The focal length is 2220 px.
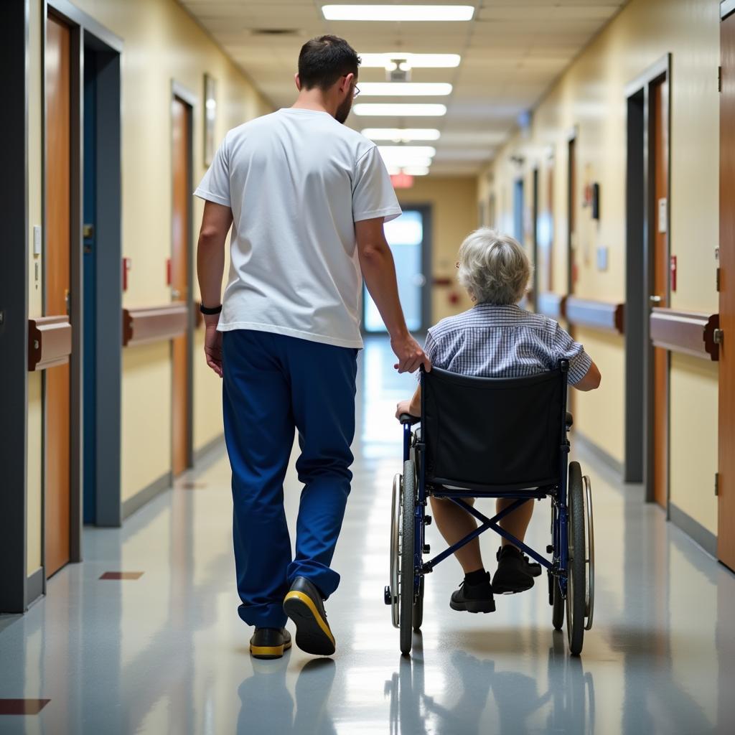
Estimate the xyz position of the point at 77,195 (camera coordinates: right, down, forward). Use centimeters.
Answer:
(-116, -69, 886)

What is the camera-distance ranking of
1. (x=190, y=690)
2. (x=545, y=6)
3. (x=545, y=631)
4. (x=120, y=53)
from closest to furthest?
(x=190, y=690) < (x=545, y=631) < (x=120, y=53) < (x=545, y=6)

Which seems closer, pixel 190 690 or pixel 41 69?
pixel 190 690

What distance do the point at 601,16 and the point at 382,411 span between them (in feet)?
20.4

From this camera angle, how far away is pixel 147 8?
37.4 ft

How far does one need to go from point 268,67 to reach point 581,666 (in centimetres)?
1186

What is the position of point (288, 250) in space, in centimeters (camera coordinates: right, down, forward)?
(-21, -31, 596)

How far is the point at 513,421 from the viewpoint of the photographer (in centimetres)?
586

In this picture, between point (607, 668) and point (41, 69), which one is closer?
point (607, 668)

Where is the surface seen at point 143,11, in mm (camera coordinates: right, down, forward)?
(-1134, -1803, 11246)

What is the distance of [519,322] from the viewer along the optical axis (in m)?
6.12

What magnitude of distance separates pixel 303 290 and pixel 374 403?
14.5 meters

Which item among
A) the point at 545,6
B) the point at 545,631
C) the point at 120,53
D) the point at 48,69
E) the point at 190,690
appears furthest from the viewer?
the point at 545,6

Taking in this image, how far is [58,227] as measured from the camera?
339 inches

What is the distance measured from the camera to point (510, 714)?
5.36 meters

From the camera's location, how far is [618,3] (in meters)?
12.9

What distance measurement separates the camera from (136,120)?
10.9 m

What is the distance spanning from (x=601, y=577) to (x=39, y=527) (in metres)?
2.08

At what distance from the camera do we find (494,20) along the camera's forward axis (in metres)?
13.9

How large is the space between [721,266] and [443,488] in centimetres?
295

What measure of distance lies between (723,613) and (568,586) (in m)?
1.38

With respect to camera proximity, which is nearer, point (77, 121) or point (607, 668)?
point (607, 668)

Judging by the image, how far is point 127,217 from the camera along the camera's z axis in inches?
415
